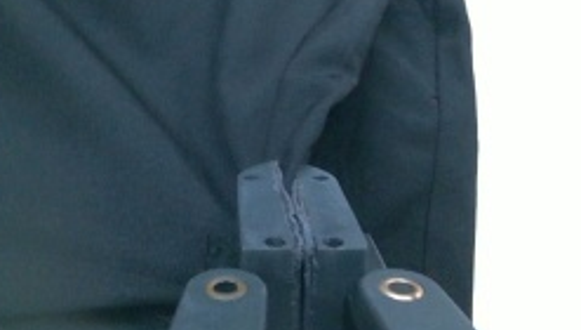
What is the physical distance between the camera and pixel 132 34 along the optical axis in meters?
0.183

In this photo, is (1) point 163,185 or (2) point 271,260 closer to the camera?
(2) point 271,260

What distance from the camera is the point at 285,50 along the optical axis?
0.172 m

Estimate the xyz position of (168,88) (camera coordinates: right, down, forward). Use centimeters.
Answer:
(-4.3, -2.6, 17.4)

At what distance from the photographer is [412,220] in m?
0.166

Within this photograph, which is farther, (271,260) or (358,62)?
(358,62)

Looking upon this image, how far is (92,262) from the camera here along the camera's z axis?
144 millimetres

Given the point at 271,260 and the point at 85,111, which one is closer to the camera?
the point at 271,260

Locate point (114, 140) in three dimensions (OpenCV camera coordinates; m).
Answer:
(-0.058, -0.008, 0.164)

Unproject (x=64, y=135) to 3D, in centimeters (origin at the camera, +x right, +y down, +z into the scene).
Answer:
(-7.6, -1.0, 16.5)

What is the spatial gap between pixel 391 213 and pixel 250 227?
0.088 meters

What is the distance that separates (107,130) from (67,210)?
0.029 meters

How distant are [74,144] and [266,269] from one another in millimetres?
109

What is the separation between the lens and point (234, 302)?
68mm

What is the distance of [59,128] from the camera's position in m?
0.165

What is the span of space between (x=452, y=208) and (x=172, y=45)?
11.0cm

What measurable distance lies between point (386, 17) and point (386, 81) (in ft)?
0.088

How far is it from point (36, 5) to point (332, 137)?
121mm

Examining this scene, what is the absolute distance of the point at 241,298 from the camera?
0.069 meters

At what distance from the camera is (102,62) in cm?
17.9

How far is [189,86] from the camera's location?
175mm
